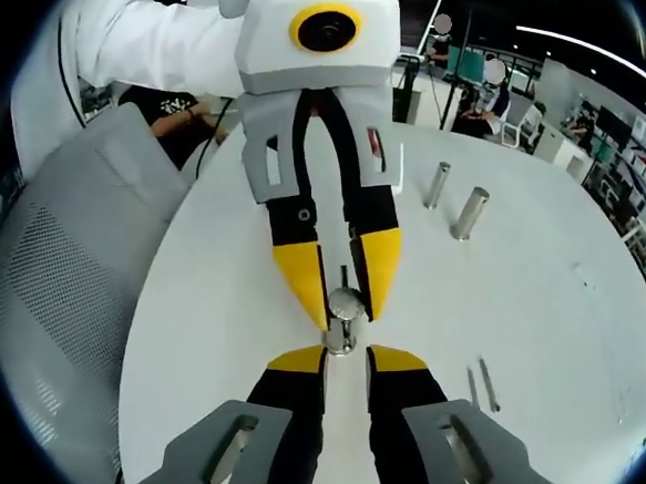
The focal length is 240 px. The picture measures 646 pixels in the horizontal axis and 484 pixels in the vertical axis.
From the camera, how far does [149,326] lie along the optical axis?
0.526 feet

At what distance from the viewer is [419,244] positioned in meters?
0.233

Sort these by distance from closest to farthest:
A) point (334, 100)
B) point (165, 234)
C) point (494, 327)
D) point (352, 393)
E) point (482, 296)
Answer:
point (334, 100), point (352, 393), point (494, 327), point (482, 296), point (165, 234)

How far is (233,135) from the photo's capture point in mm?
426

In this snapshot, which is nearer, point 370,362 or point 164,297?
point 370,362

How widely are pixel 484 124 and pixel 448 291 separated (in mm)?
2188

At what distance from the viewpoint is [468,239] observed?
0.239m

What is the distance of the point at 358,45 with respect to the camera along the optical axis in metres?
0.075

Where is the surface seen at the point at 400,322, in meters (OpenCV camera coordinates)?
(0.062, 0.065, 0.175)

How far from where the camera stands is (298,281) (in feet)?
0.353

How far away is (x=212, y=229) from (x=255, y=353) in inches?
5.82

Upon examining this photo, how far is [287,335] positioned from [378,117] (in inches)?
6.24

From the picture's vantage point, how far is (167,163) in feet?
0.879

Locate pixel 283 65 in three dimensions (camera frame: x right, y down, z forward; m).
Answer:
(-0.019, -0.079, 0.083)

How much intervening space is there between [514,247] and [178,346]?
1.259 feet

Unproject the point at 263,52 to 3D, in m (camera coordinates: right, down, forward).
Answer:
(-0.027, -0.081, 0.074)

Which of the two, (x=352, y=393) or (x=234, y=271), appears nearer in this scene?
(x=352, y=393)

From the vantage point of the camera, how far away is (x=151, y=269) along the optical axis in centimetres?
20.3

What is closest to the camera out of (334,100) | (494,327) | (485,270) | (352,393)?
(334,100)

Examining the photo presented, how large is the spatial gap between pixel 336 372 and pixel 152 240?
0.259m

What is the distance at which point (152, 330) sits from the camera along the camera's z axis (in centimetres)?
15.8

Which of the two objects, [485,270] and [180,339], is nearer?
[180,339]

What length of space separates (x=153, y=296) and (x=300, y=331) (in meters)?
0.150
